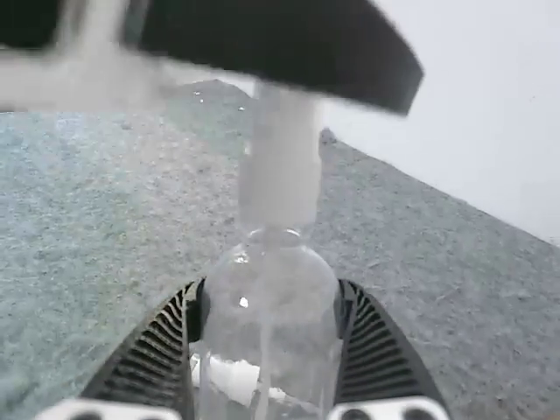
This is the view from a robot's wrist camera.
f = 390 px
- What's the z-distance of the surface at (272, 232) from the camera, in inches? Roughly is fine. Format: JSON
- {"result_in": 4}
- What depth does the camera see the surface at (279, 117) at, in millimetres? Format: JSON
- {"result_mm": 94}
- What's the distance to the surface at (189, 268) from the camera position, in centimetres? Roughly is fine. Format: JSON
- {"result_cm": 31}
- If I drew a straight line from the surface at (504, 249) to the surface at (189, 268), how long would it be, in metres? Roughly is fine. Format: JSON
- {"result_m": 0.30}
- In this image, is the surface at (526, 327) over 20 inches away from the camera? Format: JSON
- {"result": false}
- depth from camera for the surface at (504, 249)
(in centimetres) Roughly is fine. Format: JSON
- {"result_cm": 39}
